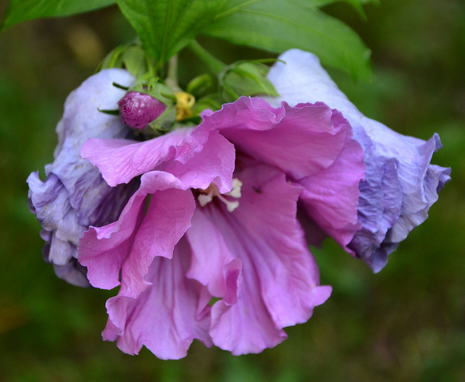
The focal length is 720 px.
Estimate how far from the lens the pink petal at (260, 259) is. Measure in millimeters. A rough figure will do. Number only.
199
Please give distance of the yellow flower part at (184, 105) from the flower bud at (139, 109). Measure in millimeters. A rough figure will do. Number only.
21
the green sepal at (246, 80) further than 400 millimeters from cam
nope
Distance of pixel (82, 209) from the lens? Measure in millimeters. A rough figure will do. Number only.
180
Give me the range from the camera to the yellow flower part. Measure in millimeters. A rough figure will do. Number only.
198
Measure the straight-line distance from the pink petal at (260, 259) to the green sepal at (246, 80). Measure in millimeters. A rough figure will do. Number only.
49
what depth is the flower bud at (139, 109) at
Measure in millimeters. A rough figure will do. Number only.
180
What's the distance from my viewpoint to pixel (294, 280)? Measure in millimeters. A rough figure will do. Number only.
195
